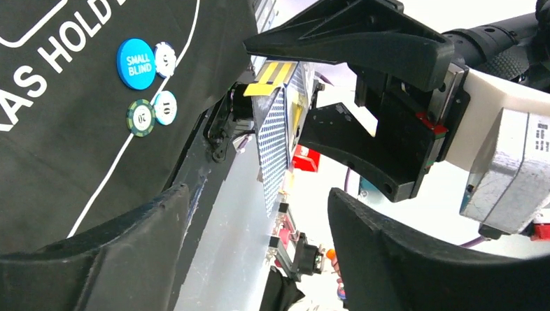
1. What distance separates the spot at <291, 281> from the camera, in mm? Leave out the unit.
1145
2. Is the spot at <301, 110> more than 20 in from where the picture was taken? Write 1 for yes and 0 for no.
0
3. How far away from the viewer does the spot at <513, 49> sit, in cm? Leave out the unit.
19.1
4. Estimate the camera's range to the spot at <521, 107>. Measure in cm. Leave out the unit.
13.8
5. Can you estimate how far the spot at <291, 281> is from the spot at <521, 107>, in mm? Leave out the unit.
1125
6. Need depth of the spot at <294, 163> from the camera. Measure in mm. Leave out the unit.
949
